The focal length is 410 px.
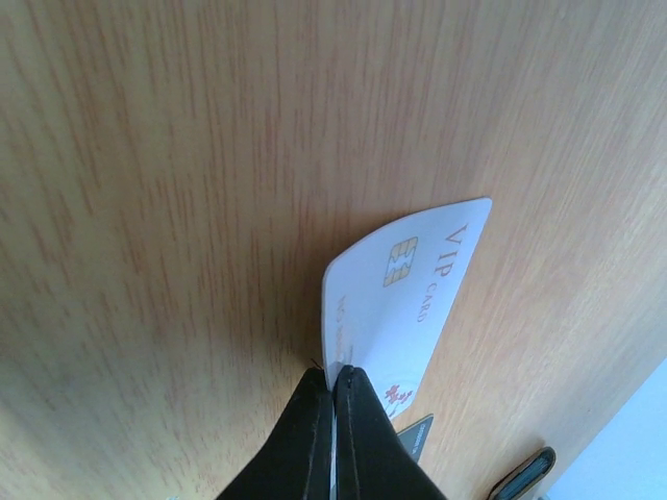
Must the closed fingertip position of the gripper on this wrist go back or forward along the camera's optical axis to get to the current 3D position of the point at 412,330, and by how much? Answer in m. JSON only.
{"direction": "forward", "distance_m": 0.018}

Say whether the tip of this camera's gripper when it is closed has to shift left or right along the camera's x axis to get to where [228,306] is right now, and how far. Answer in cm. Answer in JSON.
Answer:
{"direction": "left", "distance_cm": 1.9}

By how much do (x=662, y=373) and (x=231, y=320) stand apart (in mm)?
588

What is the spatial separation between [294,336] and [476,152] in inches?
2.20

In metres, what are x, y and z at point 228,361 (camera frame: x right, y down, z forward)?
(-0.021, 0.024, 0.084)

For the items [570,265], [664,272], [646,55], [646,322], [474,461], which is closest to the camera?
[646,55]

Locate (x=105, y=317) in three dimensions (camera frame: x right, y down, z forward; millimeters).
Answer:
(-35, 11, 63)

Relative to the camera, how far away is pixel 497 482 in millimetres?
364

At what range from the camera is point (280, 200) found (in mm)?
67

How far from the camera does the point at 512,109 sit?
0.08m

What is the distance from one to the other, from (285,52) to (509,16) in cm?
4.2

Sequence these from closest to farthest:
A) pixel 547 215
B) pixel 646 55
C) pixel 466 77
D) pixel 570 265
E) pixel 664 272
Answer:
pixel 466 77 → pixel 646 55 → pixel 547 215 → pixel 570 265 → pixel 664 272

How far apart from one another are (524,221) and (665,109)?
0.178 ft

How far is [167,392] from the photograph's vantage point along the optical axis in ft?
0.26

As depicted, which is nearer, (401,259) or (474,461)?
(401,259)

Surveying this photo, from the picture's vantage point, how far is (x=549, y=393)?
0.847ft

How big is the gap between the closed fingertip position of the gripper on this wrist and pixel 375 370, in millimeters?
22

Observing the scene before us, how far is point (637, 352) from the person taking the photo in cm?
34.2

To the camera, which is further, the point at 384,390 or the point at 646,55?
the point at 384,390

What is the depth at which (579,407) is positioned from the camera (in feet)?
1.18

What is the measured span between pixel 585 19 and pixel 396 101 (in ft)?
0.15

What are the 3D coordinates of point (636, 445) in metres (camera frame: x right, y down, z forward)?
(0.403, 0.262, 0.533)

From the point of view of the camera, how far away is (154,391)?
0.255 feet

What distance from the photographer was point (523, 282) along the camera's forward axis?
13.7cm

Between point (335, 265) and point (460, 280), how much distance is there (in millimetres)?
48

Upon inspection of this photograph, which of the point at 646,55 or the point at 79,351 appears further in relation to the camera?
the point at 646,55

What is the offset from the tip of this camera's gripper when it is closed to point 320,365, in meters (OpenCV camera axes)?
(-0.003, -0.004, 0.006)
